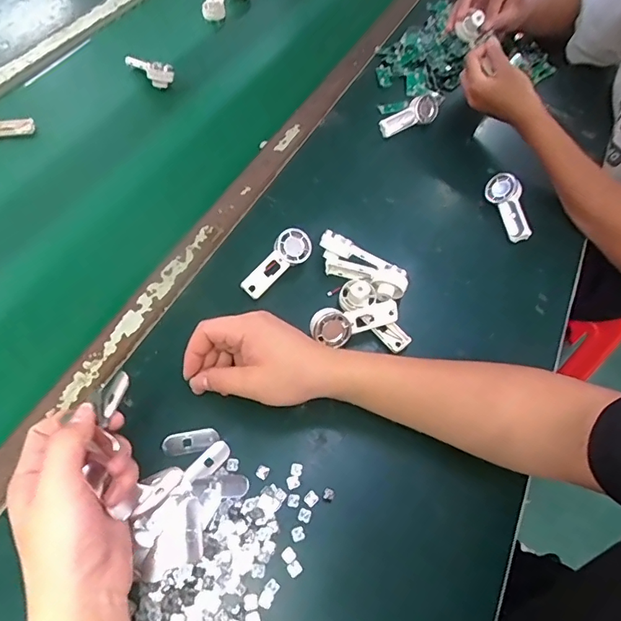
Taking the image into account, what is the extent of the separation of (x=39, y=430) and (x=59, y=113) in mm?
498

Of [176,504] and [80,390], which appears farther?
[80,390]

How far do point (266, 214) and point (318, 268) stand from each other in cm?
10.7

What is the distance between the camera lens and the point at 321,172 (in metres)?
0.626

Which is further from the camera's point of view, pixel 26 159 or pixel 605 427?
pixel 26 159

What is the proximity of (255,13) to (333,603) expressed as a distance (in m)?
0.901

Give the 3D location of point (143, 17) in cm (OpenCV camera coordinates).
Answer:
(-27.6, -48.4, 77.2)

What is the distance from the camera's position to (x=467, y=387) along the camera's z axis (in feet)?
1.344

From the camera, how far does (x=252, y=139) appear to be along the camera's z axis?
0.652 metres

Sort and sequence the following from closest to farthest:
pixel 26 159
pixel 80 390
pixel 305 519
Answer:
pixel 305 519 < pixel 80 390 < pixel 26 159

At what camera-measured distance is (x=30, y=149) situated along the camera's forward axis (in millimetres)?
648

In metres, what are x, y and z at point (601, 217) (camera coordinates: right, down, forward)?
(0.357, -0.114, 0.572)

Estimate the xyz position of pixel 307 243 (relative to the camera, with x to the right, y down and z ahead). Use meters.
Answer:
(-0.003, -0.075, 0.528)

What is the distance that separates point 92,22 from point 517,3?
641 millimetres

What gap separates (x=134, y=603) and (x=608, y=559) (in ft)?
1.128

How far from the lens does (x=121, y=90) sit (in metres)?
0.677

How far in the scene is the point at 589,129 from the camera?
698mm

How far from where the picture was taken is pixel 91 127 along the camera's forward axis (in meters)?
0.661

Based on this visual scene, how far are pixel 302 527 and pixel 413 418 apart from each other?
0.136 metres

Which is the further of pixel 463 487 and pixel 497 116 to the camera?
pixel 497 116

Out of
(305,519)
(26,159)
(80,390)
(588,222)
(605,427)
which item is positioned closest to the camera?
(605,427)

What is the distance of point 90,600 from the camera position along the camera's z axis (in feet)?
0.963

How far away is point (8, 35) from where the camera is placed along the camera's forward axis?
0.741 m
